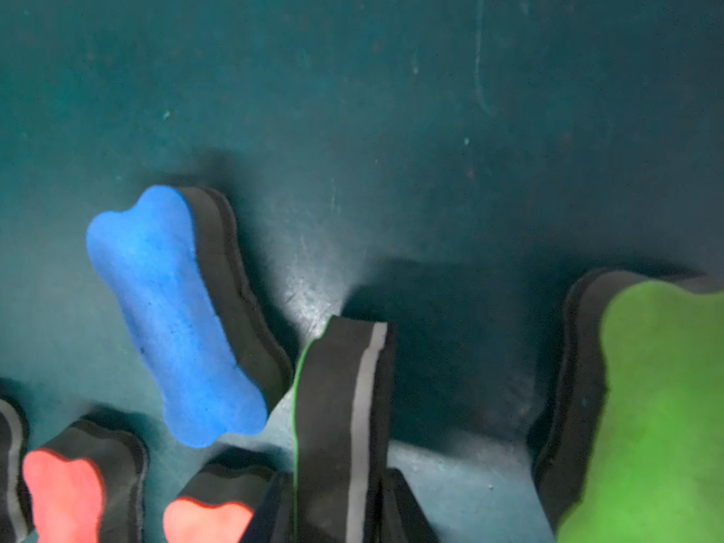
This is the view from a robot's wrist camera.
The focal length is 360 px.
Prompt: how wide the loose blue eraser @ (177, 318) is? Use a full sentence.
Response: For the loose blue eraser @ (177, 318), the width is 38 mm.

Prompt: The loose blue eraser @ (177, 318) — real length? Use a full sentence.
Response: In real life, the loose blue eraser @ (177, 318) is about 72 mm long.

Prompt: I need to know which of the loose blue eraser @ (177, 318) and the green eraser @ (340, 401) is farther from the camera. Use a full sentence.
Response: Of the pair the loose blue eraser @ (177, 318) and the green eraser @ (340, 401), the one farther out is the loose blue eraser.

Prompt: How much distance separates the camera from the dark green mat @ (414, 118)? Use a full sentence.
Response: The estimated depth of the dark green mat @ (414, 118) from the camera is 99 mm.

